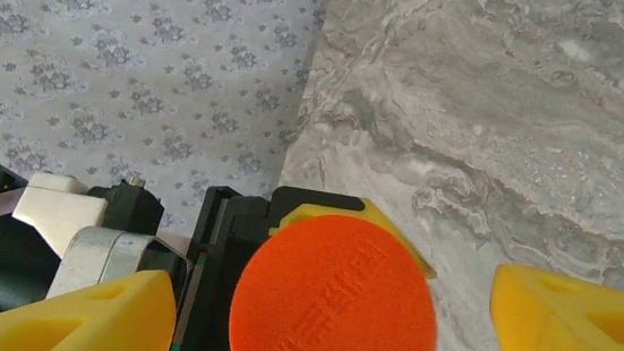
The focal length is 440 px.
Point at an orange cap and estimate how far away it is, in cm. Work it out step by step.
Pixel: (332, 310)
Endpoints: (232, 304), (432, 304)
Size in pixels = 432 - 232 = 200 px
Actual size ≈ 4.5 cm
Depth = focal length × actual size / size in pixels = 440 × 4.5 / 200 = 9.9 cm
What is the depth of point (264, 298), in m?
0.10
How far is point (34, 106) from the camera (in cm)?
59.5
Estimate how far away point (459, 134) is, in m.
0.47
